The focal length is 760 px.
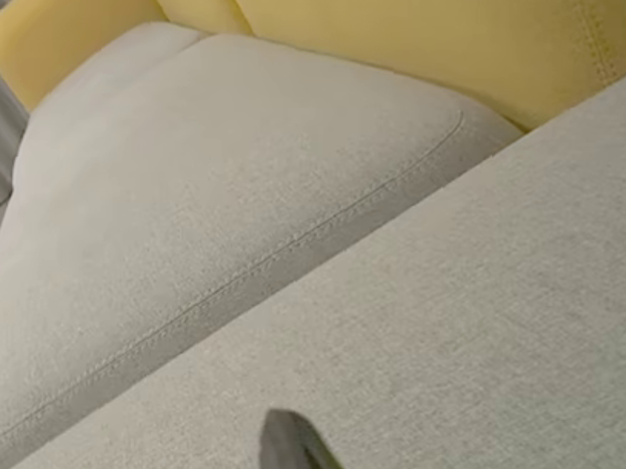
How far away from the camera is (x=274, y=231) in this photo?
60.6 cm

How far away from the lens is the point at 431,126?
642 mm

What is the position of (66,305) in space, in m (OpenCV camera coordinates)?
(-0.216, 0.059, 0.658)

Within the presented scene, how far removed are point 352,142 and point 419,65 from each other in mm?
178

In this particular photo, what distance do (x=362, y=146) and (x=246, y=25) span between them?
104.6cm

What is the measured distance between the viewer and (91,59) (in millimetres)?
2616

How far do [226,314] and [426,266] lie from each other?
0.801 ft

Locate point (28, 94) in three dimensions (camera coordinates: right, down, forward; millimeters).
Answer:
(-1005, -519, 2696)

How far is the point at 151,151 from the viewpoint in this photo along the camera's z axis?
2.978 ft

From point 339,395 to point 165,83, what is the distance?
3.411 ft

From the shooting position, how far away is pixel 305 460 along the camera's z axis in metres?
0.095

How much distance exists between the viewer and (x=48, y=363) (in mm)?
602

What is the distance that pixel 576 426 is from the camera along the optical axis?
0.831 feet

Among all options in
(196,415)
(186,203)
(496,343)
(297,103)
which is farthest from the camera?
(297,103)

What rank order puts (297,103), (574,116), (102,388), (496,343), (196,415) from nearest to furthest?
(496,343), (196,415), (574,116), (102,388), (297,103)

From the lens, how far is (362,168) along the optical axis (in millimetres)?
623

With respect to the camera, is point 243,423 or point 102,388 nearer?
point 243,423

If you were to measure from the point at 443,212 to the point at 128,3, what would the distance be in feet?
7.977

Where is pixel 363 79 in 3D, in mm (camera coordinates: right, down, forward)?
(42, -143, 791)

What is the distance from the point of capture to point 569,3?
0.582 meters

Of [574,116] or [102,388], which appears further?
[102,388]

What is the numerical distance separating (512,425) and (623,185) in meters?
0.145

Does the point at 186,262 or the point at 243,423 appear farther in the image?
the point at 186,262
